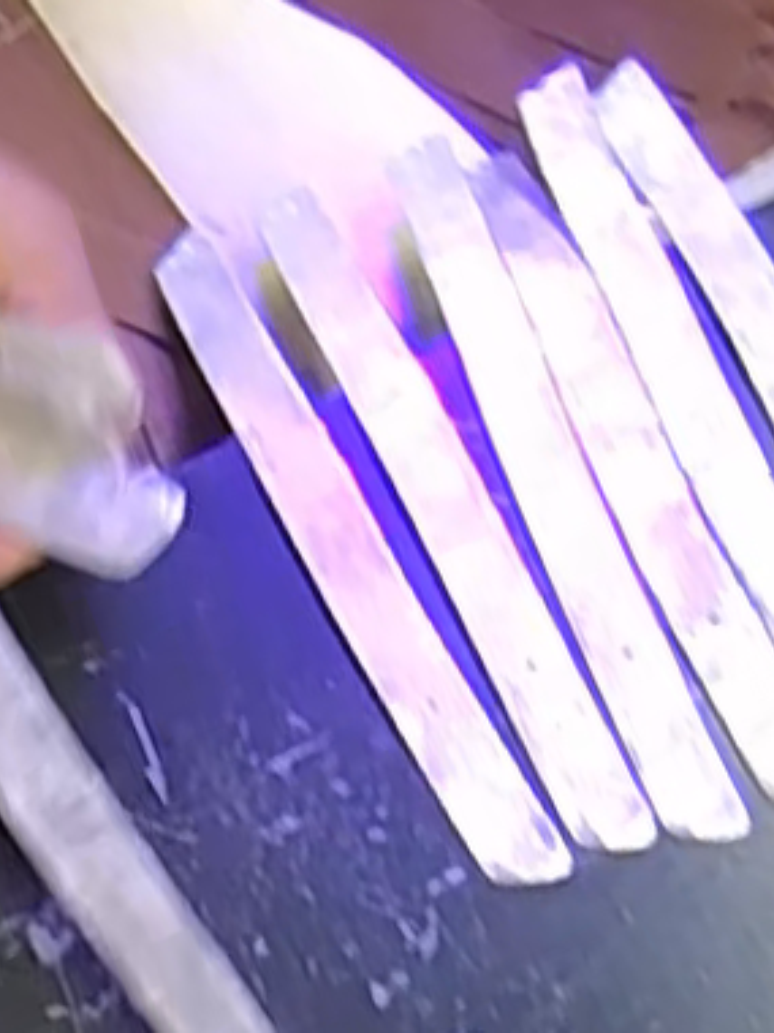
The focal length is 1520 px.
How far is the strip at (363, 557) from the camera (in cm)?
36.6
